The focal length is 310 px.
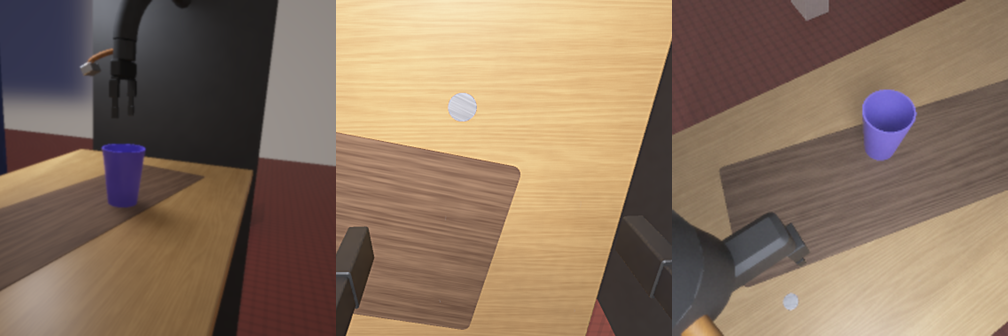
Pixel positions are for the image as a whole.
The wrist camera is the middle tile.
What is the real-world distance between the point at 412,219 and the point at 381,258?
0.059 m

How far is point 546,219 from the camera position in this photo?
0.304 meters

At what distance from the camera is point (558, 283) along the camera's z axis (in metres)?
0.342

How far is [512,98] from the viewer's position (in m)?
0.250

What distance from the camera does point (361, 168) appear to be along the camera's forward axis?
0.836ft

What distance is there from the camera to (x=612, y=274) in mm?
536

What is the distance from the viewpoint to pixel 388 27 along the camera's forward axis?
0.216 meters

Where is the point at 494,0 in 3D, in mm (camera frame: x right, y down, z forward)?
(-8, -113, 220)

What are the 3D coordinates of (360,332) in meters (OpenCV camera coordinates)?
(-0.170, 0.196, 0.343)

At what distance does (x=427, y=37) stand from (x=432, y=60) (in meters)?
0.016

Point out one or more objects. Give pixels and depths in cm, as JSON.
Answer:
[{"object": "coin", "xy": [462, 106], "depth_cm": 24.5}]

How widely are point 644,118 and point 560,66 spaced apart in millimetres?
82

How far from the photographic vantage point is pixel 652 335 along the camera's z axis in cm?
43.1

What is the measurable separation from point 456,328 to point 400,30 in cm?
31.6

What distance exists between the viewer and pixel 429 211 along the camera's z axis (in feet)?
0.924
